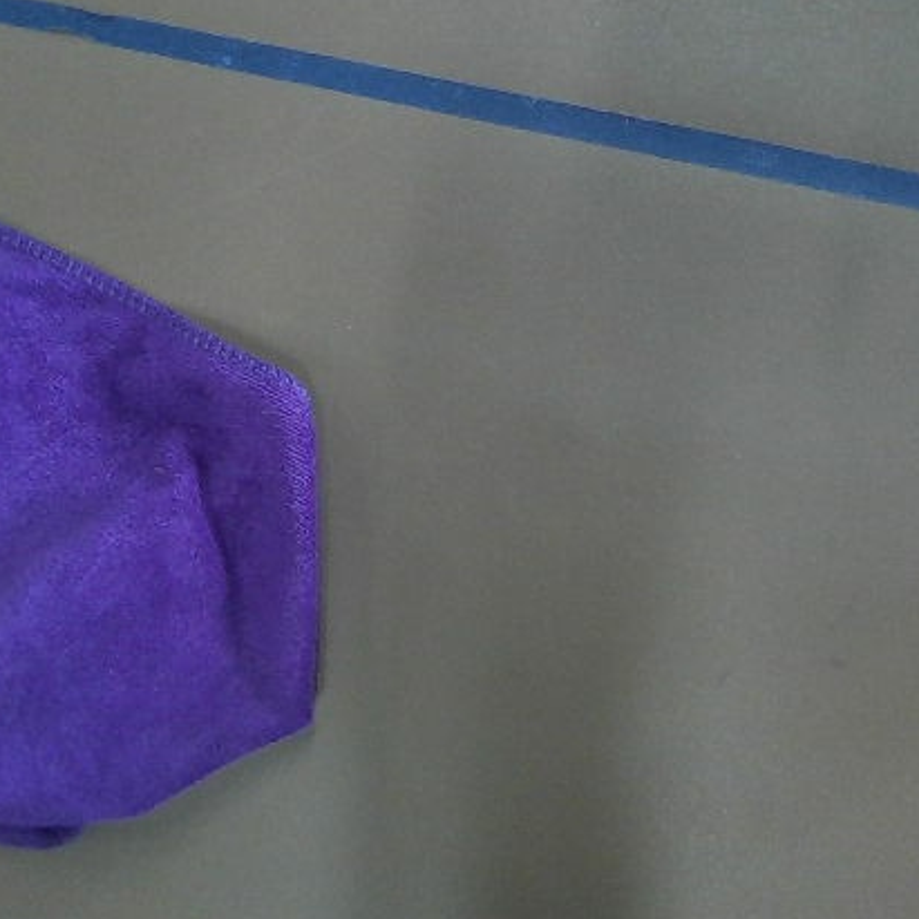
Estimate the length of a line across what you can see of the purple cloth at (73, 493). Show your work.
Physical size ≈ 18.9 cm
Endpoints: (30, 844), (101, 274)
Apparent size = √((101 - 30)² + (844 - 274)²) = 574 px
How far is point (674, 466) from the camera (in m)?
0.311
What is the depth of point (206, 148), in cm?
33.2
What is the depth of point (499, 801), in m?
0.323
